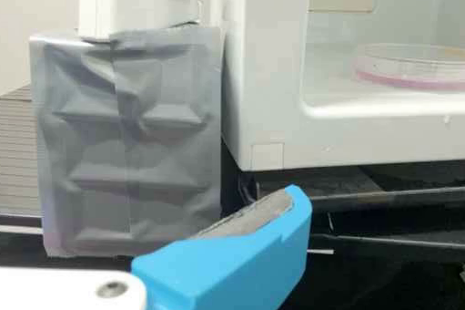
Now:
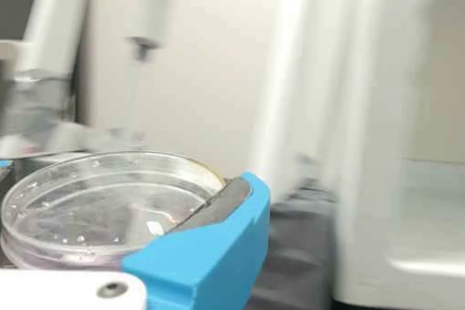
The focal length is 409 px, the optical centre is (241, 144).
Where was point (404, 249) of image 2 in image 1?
[314, 94]
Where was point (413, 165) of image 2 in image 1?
[311, 17]
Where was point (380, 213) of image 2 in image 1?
[286, 42]
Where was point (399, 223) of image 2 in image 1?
[304, 72]
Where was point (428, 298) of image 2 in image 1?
[346, 147]
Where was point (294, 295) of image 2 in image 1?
[177, 168]
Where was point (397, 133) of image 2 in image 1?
out of view
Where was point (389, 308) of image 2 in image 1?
[299, 167]
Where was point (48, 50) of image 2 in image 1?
out of view
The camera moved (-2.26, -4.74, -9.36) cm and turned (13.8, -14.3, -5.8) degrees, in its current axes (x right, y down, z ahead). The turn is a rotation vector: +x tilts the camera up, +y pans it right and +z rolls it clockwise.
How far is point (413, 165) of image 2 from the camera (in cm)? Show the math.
In image 1: (311, 17)
Lens distortion: small
Without the rotation = (311, 17) rotated by (-13.8, 14.3, 5.8) degrees = (426, 127)
Parallax in y = 127 - 165 = -38 px
Pixels from centre = 127 - 144 = -17 px
Depth = (focal length * move down - pixels from centre * move ahead) / parallax = (409 * (-4.74) - (-17) * (-9.36)) / (-38) = (-1938.66 - 159.12) / (-38) = -2097.78 / (-38) = 55.2 cm
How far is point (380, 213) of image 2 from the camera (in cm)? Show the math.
In image 1: (286, 42)
Lens distortion: small
Without the rotation = (286, 42) rotated by (-13.8, 14.3, 5.8) degrees = (397, 150)
Parallax in y = 150 - 213 = -63 px
Pixels from centre = 150 - 144 = 6 px
Depth = (focal length * move down - pixels from centre * move ahead) / parallax = (409 * (-4.74) - 6 * (-9.36)) / (-63) = (-1938.66 - (-56.16)) / (-63) = -1882.5 / (-63) = 29.9 cm
